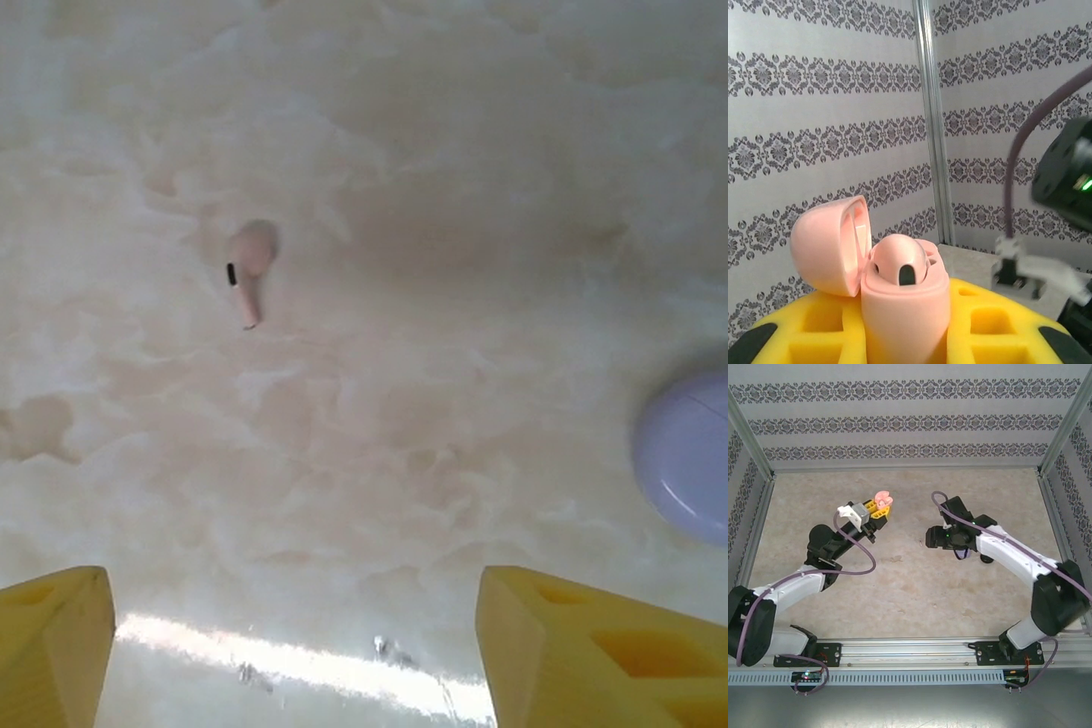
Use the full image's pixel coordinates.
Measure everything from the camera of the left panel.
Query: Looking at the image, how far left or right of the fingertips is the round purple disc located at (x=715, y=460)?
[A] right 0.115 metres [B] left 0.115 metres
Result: A
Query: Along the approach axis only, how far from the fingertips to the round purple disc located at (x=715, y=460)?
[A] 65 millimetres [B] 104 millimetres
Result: A
